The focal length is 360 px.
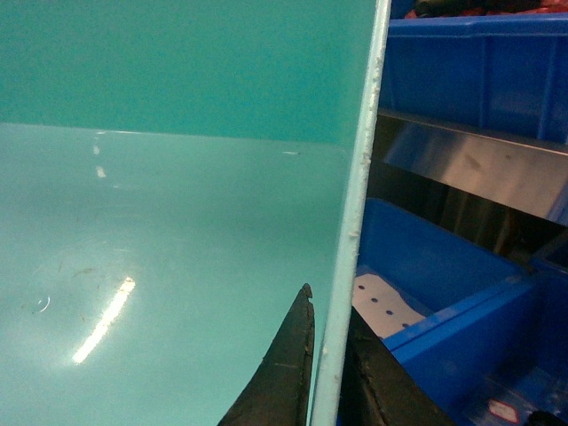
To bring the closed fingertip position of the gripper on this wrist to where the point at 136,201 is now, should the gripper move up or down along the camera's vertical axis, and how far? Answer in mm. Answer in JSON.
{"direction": "up", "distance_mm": 34}

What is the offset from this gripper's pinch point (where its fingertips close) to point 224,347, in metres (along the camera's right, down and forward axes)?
(-0.039, 0.035, 0.060)

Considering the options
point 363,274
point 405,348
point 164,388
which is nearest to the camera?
point 164,388

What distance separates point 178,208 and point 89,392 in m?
0.10

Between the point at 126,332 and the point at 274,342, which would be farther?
the point at 126,332

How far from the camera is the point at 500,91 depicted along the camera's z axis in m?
0.42

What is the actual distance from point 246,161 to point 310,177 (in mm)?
38

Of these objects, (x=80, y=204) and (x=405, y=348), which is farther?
(x=405, y=348)

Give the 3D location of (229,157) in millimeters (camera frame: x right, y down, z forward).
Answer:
(-35, -36, 204)

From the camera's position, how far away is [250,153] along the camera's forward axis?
203mm

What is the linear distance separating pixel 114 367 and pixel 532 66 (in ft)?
1.53

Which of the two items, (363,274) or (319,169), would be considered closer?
(319,169)

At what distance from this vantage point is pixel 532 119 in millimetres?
401

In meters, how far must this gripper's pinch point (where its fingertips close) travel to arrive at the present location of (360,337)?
0.02

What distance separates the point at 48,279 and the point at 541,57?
1.555 ft

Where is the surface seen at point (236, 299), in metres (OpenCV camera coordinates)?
(-0.026, 0.038, 0.170)

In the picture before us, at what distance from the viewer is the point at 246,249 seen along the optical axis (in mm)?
181

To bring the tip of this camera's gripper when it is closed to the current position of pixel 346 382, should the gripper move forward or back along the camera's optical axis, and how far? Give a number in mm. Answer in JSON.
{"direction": "back", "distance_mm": 26}

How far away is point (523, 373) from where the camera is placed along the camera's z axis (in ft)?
2.06

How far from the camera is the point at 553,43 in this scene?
35.2 cm

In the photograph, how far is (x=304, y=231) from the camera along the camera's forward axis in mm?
183

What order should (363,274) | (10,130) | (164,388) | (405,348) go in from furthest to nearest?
(363,274)
(405,348)
(10,130)
(164,388)

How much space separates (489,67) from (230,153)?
0.37 metres

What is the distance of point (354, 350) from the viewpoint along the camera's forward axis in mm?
75

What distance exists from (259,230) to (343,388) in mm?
113

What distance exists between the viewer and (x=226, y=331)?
0.16 meters

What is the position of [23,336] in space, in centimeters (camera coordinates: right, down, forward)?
(-12.9, 5.6, 17.1)
